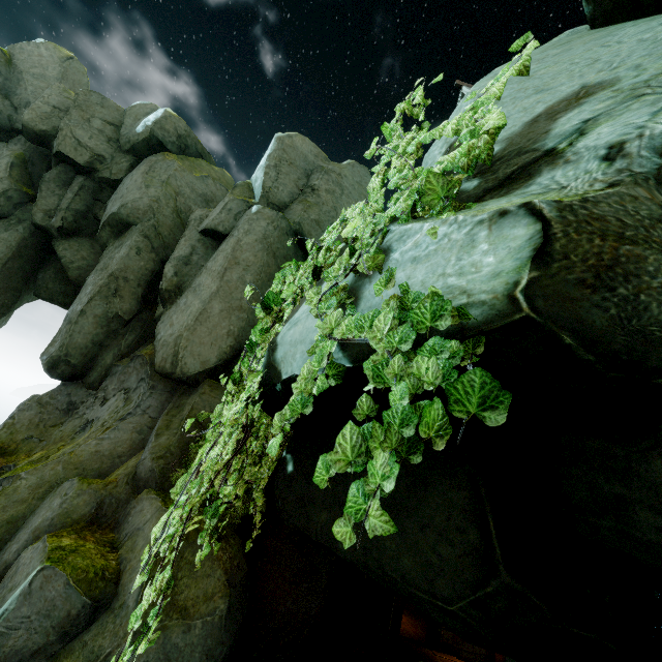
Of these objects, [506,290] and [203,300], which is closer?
[506,290]

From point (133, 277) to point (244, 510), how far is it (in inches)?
281

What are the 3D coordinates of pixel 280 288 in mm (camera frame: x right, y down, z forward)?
(-593, -508, 3914)

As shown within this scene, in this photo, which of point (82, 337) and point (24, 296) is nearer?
point (82, 337)

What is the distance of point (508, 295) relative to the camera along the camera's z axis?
4.06 feet

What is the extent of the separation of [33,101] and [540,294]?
751 inches

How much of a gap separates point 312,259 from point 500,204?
1623 millimetres

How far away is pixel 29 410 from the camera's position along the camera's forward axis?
852cm

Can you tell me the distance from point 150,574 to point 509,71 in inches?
244

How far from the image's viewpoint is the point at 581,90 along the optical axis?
2008 mm

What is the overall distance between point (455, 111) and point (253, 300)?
6.06 m

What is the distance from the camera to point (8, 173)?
11.2m

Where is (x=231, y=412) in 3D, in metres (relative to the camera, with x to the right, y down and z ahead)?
(-0.88, 0.72, 2.93)

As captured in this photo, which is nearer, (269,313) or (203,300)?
(269,313)

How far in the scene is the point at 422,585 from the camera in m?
2.22

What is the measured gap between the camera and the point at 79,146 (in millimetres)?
11344

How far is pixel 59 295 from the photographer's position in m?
11.7

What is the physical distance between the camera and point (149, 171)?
33.8 feet

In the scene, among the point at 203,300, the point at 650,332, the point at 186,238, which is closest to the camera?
the point at 650,332

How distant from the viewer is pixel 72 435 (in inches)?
310

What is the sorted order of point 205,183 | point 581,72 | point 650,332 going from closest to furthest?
point 650,332 → point 581,72 → point 205,183

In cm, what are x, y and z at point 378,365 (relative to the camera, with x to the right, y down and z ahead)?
(21, 16, 150)

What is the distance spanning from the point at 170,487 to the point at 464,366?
5.90 metres
